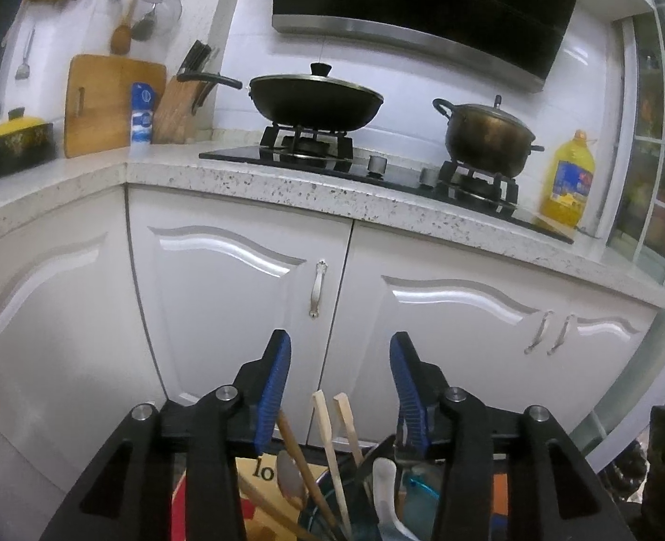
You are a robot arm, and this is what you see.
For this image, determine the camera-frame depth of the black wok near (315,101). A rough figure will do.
About 20 in from the camera.
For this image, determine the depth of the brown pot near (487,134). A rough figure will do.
About 21 in from the camera.
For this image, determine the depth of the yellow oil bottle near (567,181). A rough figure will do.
About 27 in from the camera.
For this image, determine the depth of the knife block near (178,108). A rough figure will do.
About 27 in from the camera.
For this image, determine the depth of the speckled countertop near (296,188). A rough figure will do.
About 16 in from the camera.
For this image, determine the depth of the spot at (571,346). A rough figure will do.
About 19 in from the camera.
